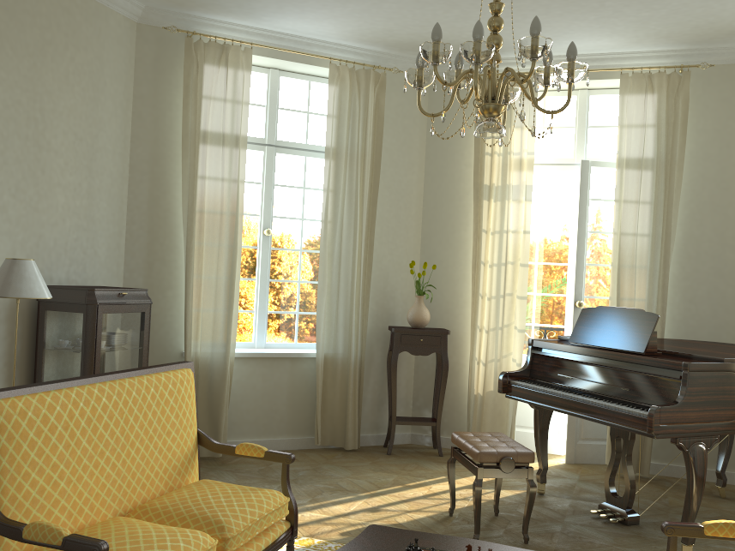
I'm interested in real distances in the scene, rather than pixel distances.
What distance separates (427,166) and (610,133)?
1.70 m

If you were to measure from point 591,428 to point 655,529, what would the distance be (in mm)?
1801

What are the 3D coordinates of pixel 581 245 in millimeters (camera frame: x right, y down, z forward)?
(1896, -265, 6712)

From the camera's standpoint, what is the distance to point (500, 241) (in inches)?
267

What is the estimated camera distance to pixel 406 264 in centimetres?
716

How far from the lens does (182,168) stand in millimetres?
6116

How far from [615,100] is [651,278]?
173 centimetres

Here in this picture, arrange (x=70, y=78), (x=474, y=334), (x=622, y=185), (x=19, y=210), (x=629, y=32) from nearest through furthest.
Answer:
(x=19, y=210), (x=70, y=78), (x=629, y=32), (x=622, y=185), (x=474, y=334)

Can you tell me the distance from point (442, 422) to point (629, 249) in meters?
2.31

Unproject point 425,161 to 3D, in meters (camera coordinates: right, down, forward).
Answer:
(0.55, -1.08, 7.22)

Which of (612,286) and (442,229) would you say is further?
(442,229)

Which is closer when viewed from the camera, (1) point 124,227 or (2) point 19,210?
(2) point 19,210

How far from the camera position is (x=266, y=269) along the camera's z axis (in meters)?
6.88

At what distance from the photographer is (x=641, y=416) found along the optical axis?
14.3ft

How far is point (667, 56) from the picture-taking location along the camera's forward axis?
254 inches

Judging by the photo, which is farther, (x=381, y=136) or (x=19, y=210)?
(x=381, y=136)

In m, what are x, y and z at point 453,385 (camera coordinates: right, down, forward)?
(0.80, 1.02, 7.08)

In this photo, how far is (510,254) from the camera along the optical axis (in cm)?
678

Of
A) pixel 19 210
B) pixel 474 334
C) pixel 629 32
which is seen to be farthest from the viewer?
pixel 474 334

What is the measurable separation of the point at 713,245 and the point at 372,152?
3.01 meters

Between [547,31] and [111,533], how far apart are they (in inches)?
198

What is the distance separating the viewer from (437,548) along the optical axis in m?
2.99

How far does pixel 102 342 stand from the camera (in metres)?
5.06
